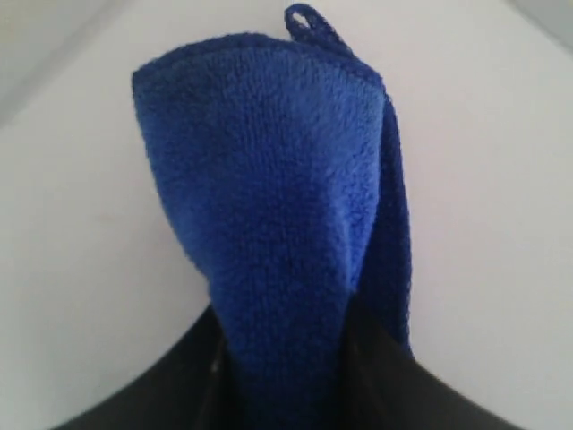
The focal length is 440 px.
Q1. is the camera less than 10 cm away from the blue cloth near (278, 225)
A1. yes

